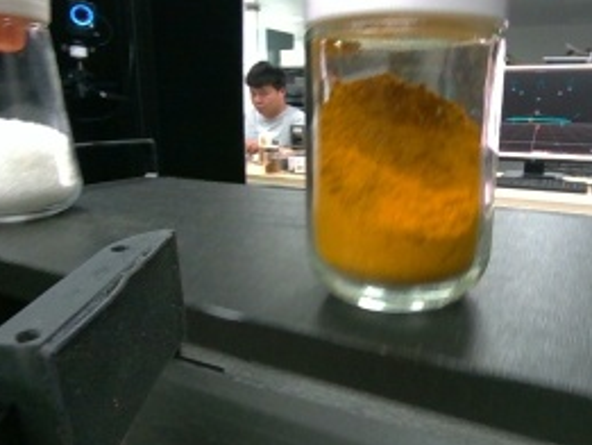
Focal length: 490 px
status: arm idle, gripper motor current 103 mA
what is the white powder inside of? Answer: a clear glass container
Let me know the depth of the surface at (x=209, y=1). Use metres. Format: JSON Answer: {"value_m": 1.55}
Along the viewing direction, how far away is the surface at (x=209, y=14), in metres? Format: JSON Answer: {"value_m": 1.56}
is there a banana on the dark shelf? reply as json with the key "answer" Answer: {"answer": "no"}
Taking the surface at (x=19, y=112) as the reference, how far behind it is the seated person at pixel (x=271, y=107) in depth, in metres? Format: JSON Answer: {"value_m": 1.93}
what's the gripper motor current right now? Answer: 103 mA
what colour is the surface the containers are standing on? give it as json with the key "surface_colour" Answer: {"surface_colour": "black"}
